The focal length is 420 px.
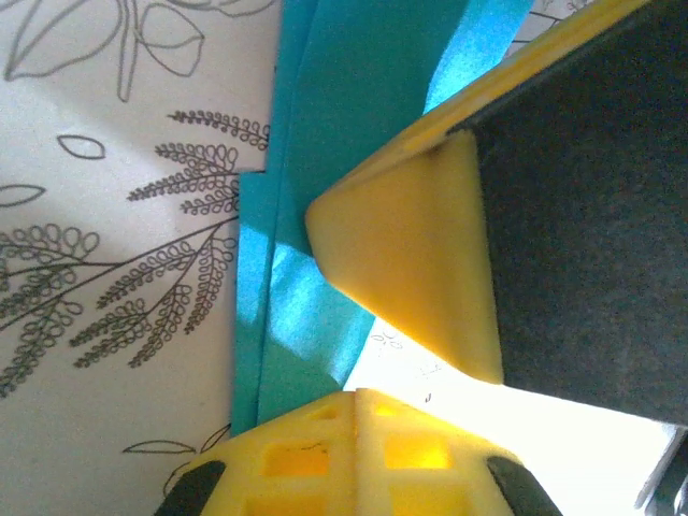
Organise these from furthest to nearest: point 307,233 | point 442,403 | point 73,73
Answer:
point 442,403 → point 307,233 → point 73,73

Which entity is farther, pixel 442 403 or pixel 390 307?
pixel 442 403

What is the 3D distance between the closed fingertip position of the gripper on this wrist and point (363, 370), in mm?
9

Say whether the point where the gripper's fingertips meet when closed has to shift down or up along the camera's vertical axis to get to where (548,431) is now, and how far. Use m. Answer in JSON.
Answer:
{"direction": "down", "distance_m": 0.034}

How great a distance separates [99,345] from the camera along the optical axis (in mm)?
62

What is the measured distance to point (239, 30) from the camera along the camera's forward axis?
6.8 cm

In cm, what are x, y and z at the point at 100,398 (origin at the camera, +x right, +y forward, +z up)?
(-3.8, 6.3, -2.1)

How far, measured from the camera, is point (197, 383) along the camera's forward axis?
0.238ft

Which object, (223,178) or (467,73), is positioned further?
(467,73)

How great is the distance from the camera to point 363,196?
61 millimetres

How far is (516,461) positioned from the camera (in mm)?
62

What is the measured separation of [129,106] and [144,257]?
0.022 m

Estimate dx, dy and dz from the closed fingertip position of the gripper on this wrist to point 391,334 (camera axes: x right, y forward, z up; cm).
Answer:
(0.9, 0.7, 1.6)

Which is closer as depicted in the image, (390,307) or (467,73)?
(390,307)

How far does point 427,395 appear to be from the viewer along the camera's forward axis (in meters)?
0.112

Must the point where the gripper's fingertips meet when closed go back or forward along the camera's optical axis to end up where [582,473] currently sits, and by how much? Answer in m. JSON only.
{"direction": "forward", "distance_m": 0.100}

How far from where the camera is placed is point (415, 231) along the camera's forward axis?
55 millimetres

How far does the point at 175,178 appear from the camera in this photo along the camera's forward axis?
0.065 meters

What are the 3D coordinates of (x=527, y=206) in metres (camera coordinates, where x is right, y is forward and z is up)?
(0.020, 0.047, 0.006)

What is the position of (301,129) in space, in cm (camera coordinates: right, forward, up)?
(-0.8, 7.6, 2.3)

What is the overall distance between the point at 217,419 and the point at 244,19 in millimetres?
69

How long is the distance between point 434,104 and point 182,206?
5.8 cm

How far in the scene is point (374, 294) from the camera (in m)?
0.068

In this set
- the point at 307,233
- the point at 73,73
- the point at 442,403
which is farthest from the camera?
the point at 442,403

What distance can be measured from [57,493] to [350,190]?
0.063 metres

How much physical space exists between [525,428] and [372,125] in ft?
0.411
